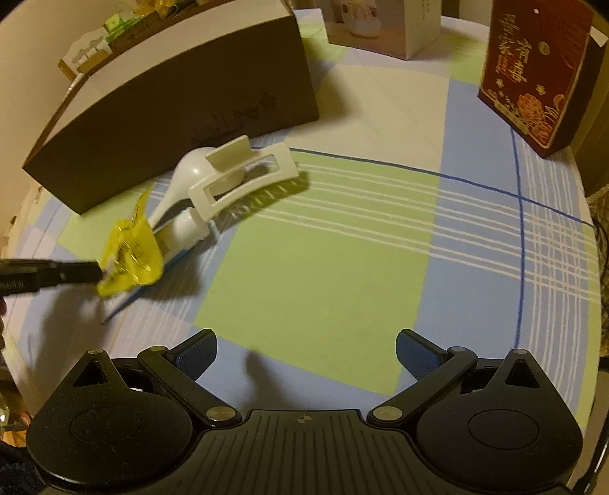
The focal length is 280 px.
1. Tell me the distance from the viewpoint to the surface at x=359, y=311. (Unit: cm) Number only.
18.1
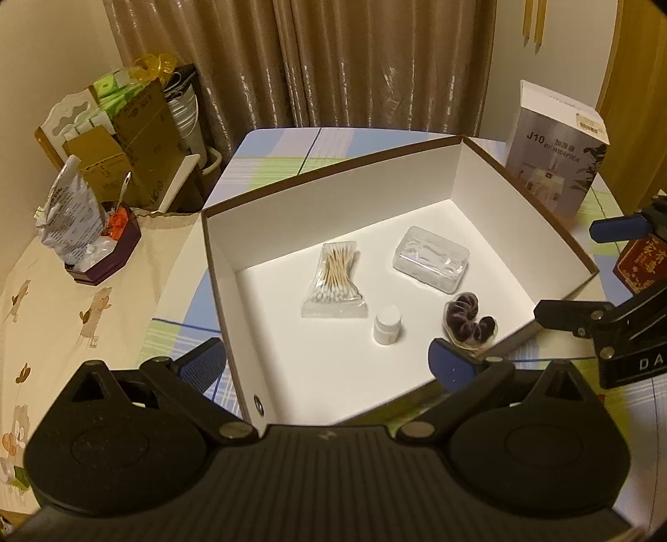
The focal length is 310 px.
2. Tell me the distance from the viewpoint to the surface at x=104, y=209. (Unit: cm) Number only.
89.3
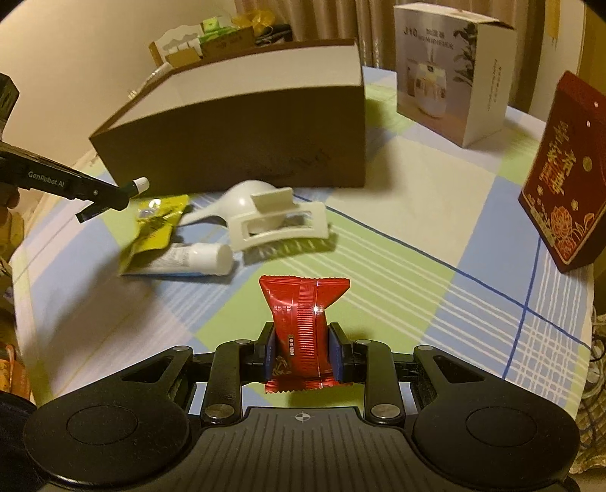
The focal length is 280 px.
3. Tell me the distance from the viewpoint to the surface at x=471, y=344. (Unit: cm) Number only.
18.2
